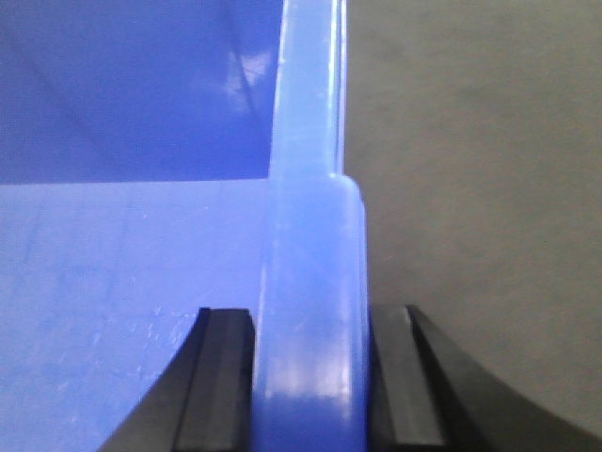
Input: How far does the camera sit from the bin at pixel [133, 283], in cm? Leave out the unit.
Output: 28.9
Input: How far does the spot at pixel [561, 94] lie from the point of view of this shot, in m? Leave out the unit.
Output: 0.604
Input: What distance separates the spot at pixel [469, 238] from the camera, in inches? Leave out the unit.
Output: 19.7
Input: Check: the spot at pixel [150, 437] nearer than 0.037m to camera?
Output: no
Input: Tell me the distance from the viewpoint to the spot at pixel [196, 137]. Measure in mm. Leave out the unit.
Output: 276
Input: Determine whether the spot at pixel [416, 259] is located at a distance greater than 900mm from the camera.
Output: no
